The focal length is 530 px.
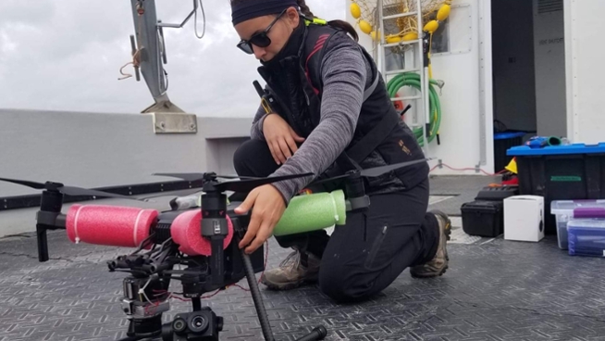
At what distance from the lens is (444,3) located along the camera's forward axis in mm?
5759

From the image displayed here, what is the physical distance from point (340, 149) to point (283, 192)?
10.6 inches

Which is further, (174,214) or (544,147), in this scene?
(544,147)

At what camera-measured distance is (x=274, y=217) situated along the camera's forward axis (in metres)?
1.10

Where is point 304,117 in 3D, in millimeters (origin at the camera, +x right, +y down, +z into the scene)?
(9, -185, 1832)

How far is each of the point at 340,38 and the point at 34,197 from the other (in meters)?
2.82

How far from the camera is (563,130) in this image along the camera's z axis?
790 cm

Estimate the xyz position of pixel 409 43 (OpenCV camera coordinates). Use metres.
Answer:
(1.21, -1.44, 5.95)

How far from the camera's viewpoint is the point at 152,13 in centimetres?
424

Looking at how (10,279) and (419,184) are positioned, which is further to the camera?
(10,279)

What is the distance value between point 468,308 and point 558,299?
30 centimetres

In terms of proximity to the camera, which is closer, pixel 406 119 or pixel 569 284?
pixel 569 284

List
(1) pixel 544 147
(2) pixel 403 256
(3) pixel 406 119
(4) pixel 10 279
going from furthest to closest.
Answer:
(3) pixel 406 119 > (1) pixel 544 147 > (4) pixel 10 279 > (2) pixel 403 256

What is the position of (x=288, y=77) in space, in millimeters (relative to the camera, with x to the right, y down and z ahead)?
(-47, -308, 1753)

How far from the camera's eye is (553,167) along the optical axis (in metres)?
2.78

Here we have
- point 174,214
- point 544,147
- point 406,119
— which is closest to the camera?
point 174,214

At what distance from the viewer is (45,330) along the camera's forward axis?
5.32 feet

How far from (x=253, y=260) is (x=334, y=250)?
58cm

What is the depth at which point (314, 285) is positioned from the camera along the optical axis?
2.05 m

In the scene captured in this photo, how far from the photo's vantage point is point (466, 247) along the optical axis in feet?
8.36

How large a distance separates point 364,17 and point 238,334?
542 centimetres

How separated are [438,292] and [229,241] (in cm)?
101

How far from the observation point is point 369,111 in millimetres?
1818
